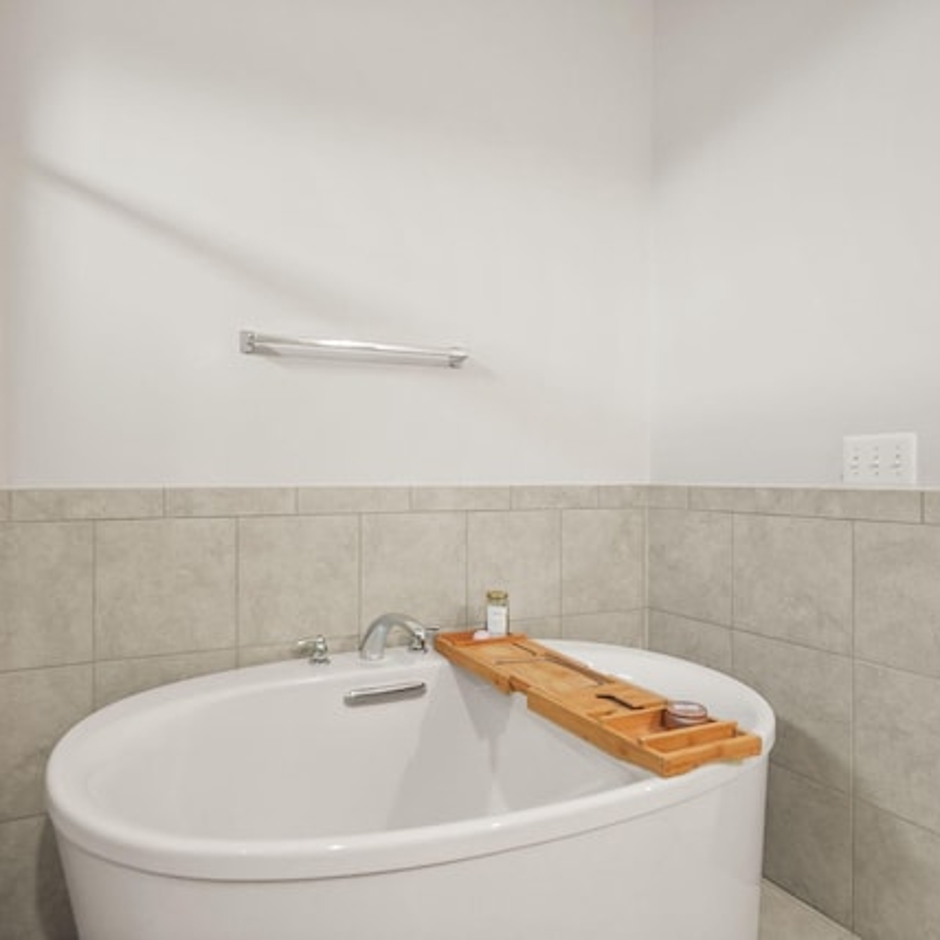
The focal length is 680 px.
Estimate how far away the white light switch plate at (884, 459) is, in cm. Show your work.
Opposite edges: (842, 459), (918, 459)
Actual size ≈ 15.8 cm
Size in the image = 918 - 842 = 76 px
Depth = focal length * actual size / size in the image = 680 * 15.8 / 76 = 141.4 cm
